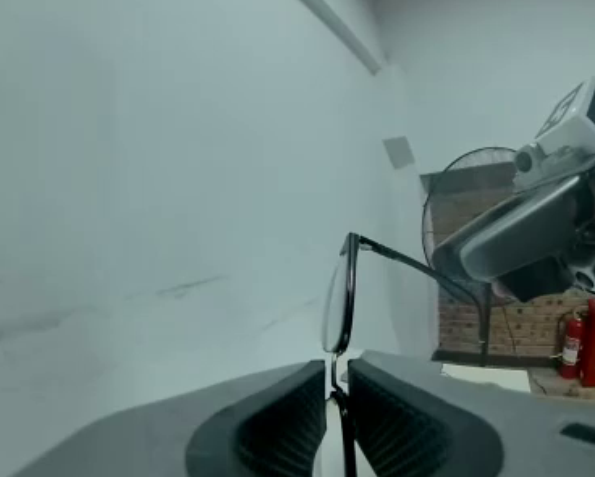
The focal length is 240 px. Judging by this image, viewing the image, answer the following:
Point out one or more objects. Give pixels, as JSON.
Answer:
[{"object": "glasses", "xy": [340, 291]}]

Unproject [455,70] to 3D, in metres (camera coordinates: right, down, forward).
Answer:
(1.019, -1.148, 1.245)

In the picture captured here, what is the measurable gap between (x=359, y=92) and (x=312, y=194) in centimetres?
81.7

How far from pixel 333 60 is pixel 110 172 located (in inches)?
42.61

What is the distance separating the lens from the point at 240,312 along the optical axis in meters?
0.563

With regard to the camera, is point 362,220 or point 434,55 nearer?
point 362,220

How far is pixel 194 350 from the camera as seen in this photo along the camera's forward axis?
46.8 cm

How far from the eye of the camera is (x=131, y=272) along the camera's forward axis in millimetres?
395

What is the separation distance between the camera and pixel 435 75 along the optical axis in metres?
1.320

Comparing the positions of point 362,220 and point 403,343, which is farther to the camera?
point 403,343

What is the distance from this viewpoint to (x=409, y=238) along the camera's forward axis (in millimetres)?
1488

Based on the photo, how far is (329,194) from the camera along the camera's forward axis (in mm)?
888

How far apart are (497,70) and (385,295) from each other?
163.1 cm

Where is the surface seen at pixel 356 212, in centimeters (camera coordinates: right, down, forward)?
(25.8, -11.6, 105.1)

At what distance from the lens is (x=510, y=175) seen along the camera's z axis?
1167 mm

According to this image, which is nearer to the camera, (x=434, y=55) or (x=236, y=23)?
(x=236, y=23)

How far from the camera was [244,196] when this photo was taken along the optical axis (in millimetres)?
599

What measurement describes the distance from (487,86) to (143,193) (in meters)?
1.873
